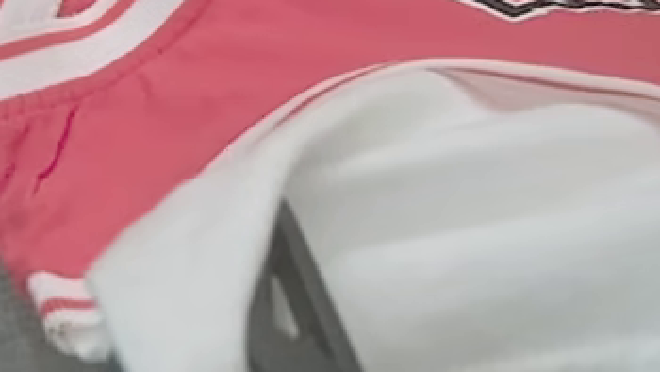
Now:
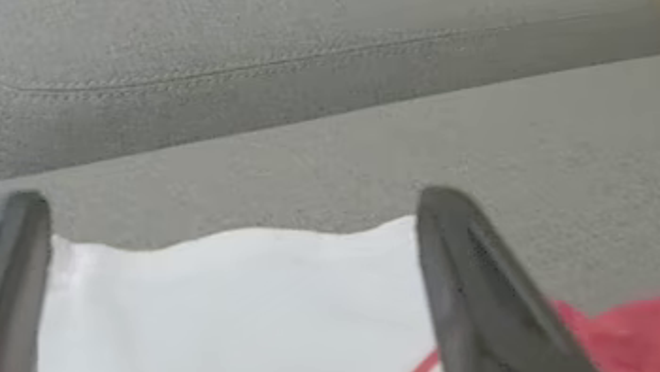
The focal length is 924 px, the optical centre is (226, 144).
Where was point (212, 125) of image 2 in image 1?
out of view
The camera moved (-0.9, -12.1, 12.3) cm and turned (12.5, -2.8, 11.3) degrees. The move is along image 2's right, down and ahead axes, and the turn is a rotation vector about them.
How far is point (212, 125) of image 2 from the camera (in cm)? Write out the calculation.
In image 1: out of view, so can't triangulate
Estimated depth ≈ 53.9 cm
